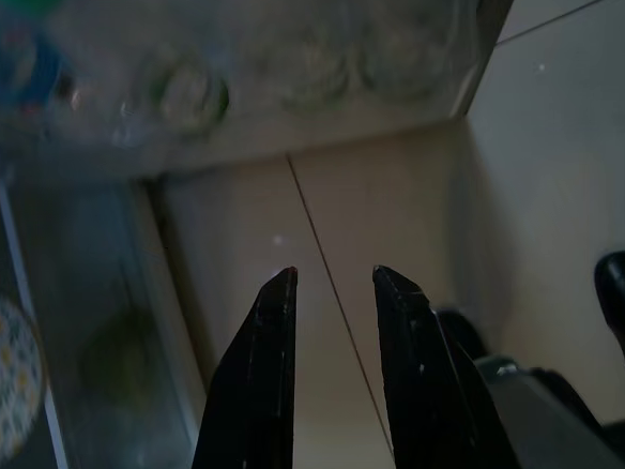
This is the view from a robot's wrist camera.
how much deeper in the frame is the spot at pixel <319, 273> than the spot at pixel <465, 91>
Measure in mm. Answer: 137 millimeters
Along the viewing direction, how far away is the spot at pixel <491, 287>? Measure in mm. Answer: 625 millimeters
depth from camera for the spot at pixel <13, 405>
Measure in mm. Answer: 396 millimeters
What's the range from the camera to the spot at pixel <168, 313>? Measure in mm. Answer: 656 millimeters
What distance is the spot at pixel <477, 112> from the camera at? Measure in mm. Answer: 611 millimeters
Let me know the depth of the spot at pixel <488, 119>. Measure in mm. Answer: 608 millimeters
